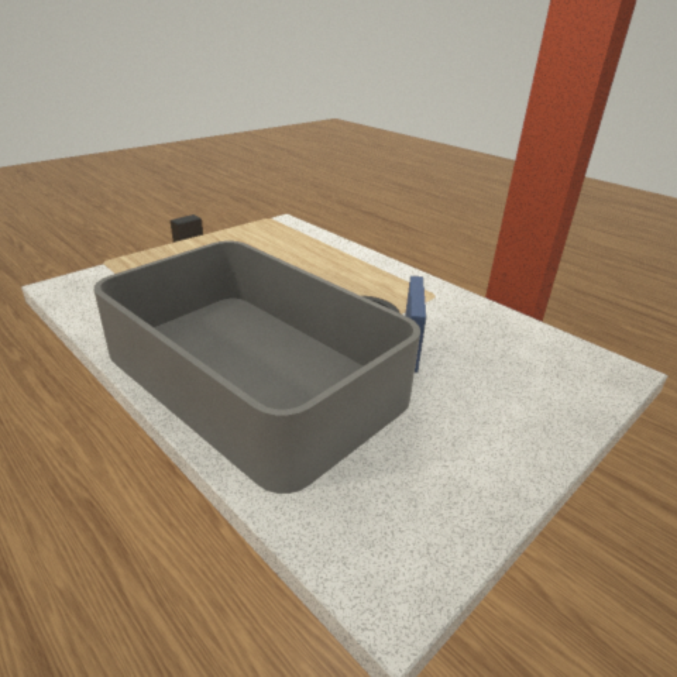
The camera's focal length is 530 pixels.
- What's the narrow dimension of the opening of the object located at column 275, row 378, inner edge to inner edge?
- Roughly 20.5 cm
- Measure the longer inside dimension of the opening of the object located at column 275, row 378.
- Roughly 33.4 cm
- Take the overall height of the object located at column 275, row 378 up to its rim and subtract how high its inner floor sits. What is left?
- Roughly 9.0 cm
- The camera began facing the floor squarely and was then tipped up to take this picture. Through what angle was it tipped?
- Roughly 57 degrees
